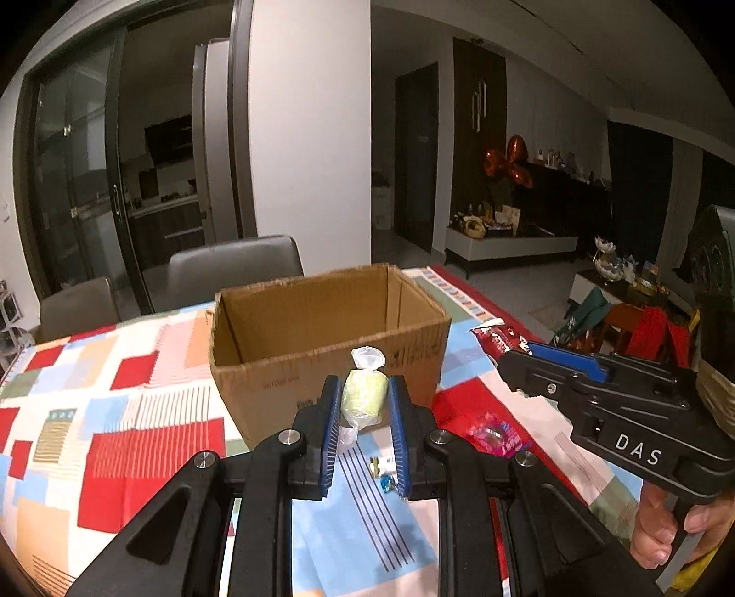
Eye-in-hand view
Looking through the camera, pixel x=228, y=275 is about 0.66 metres away.
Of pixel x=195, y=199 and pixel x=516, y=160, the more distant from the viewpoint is pixel x=195, y=199.
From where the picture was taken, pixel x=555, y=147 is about 2.39 metres away.
